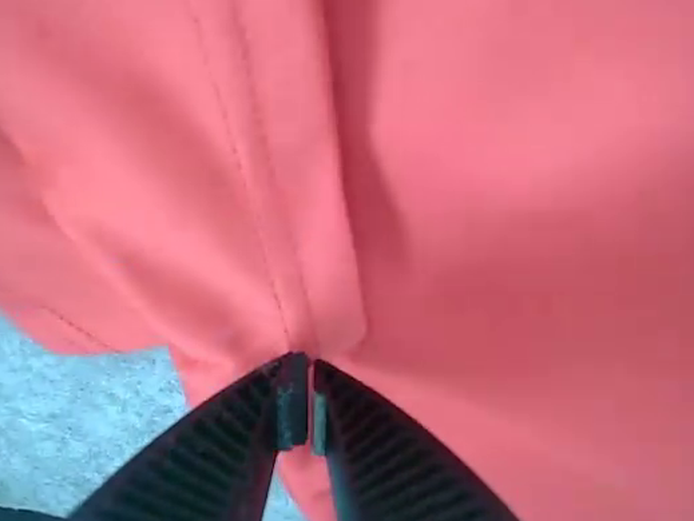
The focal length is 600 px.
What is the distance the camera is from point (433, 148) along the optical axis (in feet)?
0.371

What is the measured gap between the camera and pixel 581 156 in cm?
10.9

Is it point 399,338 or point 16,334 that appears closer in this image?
point 399,338

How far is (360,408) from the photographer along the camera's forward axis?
4.50 inches

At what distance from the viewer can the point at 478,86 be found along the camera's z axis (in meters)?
0.106

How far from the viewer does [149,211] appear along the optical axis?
0.124 metres

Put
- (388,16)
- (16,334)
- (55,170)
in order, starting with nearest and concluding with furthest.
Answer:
(388,16), (55,170), (16,334)

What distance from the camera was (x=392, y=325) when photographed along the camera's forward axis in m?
0.137

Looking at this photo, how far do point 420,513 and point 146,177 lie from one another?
0.264 ft

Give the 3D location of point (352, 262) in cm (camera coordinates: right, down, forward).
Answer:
(0.1, 0.0, 12.7)

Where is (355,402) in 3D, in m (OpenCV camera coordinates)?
(0.002, 0.028, 0.116)

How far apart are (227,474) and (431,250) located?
0.194ft

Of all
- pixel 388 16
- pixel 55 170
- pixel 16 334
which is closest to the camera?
pixel 388 16

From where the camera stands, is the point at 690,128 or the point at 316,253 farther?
the point at 316,253

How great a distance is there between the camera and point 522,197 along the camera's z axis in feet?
0.377

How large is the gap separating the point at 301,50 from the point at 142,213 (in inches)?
1.88

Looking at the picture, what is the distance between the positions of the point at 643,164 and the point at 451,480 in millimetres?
65

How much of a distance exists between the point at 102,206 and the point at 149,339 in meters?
0.038

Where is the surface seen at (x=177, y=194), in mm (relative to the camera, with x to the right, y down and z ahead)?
(-34, -13, 121)

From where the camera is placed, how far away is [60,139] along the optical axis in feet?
0.389

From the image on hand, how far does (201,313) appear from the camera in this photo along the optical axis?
0.136 meters

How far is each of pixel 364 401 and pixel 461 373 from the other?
3.5 cm

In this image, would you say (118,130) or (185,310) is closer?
(118,130)
